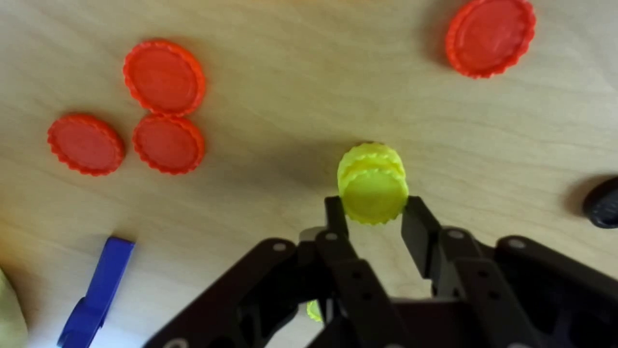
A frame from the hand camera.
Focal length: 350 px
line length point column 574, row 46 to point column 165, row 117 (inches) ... 7
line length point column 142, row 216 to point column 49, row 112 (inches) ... 3
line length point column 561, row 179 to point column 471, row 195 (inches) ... 2
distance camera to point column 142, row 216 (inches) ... 8
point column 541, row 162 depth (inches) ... 7
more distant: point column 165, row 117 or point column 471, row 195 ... point column 471, row 195
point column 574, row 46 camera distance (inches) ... 6
